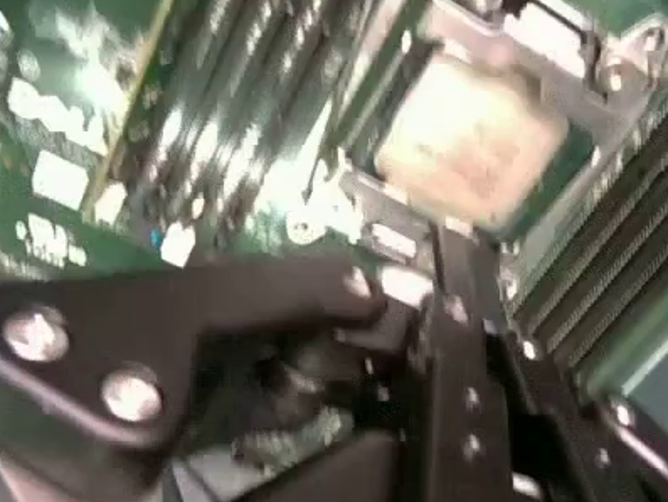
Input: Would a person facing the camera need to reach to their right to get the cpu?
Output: No
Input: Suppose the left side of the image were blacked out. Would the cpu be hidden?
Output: No
